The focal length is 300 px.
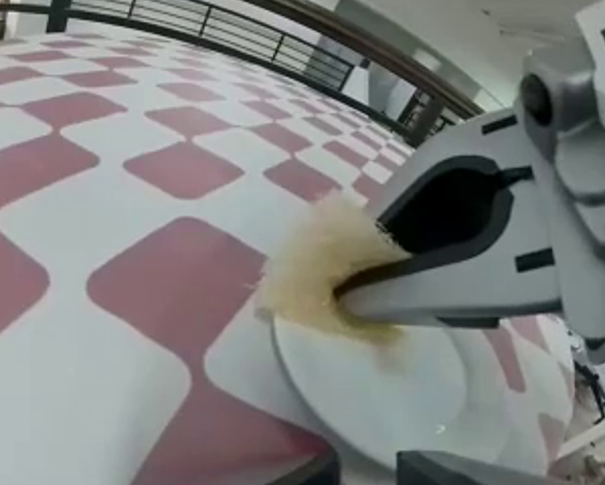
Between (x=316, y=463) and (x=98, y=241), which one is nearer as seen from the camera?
(x=316, y=463)

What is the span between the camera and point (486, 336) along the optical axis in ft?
0.693

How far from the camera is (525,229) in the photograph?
8.8 centimetres

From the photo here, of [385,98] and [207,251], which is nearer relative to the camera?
[207,251]

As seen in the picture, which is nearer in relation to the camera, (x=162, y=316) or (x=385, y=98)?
(x=162, y=316)

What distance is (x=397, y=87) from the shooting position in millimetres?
6036

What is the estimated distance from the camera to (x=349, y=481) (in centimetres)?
9.2

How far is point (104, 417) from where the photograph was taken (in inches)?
3.37

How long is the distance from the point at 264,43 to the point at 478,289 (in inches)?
266.97

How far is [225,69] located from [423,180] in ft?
2.067

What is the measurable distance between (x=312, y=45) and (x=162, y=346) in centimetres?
672.6

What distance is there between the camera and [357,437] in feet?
0.329

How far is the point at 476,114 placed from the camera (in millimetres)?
1074

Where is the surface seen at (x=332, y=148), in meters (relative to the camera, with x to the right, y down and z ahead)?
(0.041, -0.136, 0.441)

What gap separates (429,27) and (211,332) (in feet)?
23.107

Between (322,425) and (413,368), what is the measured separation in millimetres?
66

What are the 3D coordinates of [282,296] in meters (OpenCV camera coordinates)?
(-0.010, 0.025, 0.144)

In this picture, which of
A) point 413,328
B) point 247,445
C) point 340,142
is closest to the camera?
point 247,445

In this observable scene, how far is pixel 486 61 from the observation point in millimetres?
5283

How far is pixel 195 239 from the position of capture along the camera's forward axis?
174mm

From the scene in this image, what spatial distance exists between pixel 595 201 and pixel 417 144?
48.09 inches

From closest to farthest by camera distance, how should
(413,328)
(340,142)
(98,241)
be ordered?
(98,241) < (413,328) < (340,142)

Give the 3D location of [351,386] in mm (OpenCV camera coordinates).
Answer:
(20, 64, 123)
